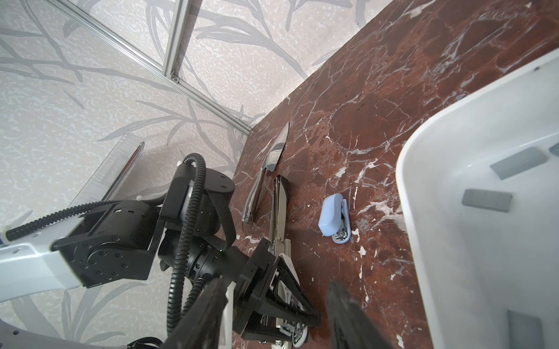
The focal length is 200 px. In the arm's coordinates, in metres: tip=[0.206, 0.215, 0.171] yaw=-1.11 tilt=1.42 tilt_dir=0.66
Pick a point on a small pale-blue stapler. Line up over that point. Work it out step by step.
Small pale-blue stapler: at (332, 217)
Going straight down, the gripper lands at: (430, 337)
Gap right in the picture ≈ -0.033 m
Gap up in the picture ≈ 0.117 m
Picture right, in the arm's axes = (cos(yaw), sin(yaw)) = (cos(-1.11), sin(-1.11)) = (0.445, -0.896)
Picture up, in the arm's axes = (-sin(yaw), cos(yaw)) = (0.896, 0.445)
Move = gap right · picture right + gap up · picture up = -0.033 · (0.445, -0.896) + 0.117 · (0.896, 0.445) = (0.090, 0.082) m
Goal = tip + move = (0.206, 0.215) + (0.090, 0.082) = (0.296, 0.297) m
Length of the move = √(0.090² + 0.082²) = 0.122 m
Already lined up (within 0.02 m)? 0.122 ≥ 0.02, so no
